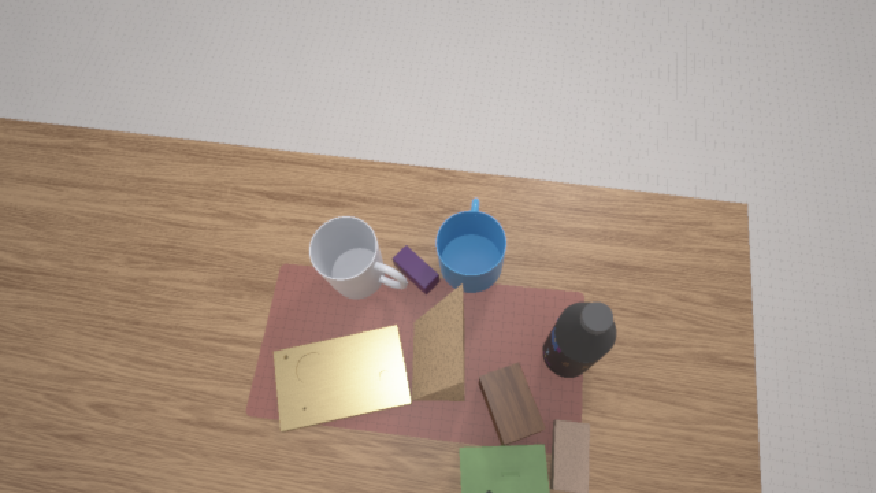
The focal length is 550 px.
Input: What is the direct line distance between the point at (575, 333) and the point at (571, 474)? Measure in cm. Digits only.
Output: 18.8
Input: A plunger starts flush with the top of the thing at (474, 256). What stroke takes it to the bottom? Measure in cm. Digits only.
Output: 7.4
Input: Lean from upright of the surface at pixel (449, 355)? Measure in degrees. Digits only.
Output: 22
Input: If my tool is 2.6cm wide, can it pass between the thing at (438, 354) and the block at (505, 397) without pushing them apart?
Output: No
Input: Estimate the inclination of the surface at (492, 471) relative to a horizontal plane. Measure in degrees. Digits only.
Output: 0
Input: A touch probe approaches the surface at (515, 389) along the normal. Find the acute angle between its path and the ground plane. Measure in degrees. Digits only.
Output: 90
